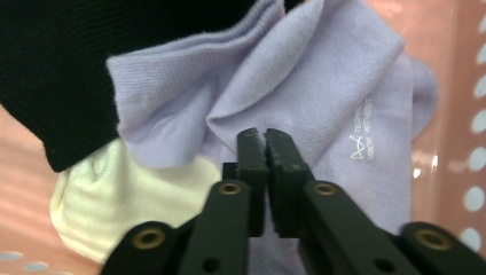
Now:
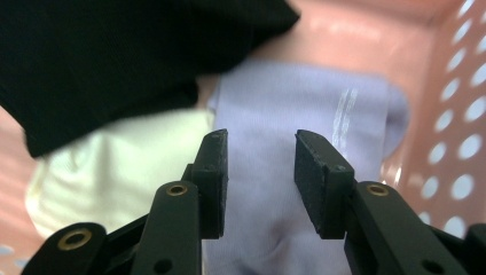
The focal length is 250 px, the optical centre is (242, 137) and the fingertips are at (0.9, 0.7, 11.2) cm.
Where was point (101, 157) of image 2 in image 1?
[120, 165]
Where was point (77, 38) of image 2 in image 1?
[89, 49]
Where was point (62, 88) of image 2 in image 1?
[78, 100]
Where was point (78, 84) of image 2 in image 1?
[93, 94]
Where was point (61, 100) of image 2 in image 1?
[77, 111]
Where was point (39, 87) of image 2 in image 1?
[55, 100]
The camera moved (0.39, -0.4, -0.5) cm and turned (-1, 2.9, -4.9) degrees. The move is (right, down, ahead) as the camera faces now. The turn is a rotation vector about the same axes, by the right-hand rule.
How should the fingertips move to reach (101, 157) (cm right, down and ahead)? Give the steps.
Same point in image 1: (120, 165)
Lens distortion: small
Corrected for the turn = (120, 165) rotated by (1, -2.9, 4.9) degrees = (102, 150)
Disparity in y = 150 - 157 = -7 px, too small to triangulate
Depth by eye ≈ 13.1 cm
Right of the camera = (x - centre x) × depth / focal length = (101 - 242) × 13.1 / 250 = -7.4 cm
Down from the camera = (y - centre y) × depth / focal length = (157 - 137) × 13.1 / 250 = 1.0 cm
From the fingertips = (right, down, depth) - fingertips = (-7.4, 1.0, 13.1) - (0.9, 0.7, 11.2) = (-8.3, 0.3, 1.9) cm
Would the fingertips close on that exact spot? no
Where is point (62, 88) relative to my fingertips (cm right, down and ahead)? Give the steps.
Same point in image 1: (78, 100)
Lens distortion: small
Corrected for the turn = (78, 100) rotated by (1, -2.9, 4.9) degrees = (63, 79)
Disparity in y = 79 - 88 = -9 px, too small to triangulate
Depth by eye ≈ 13.3 cm
Right of the camera = (x - centre x) × depth / focal length = (62 - 242) × 13.3 / 250 = -9.6 cm
Down from the camera = (y - centre y) × depth / focal length = (88 - 137) × 13.3 / 250 = -2.6 cm
From the fingertips = (right, down, depth) - fingertips = (-9.6, -2.6, 13.3) - (0.9, 0.7, 11.2) = (-10.5, -3.3, 2.1) cm
Would the fingertips close on that exact spot? no
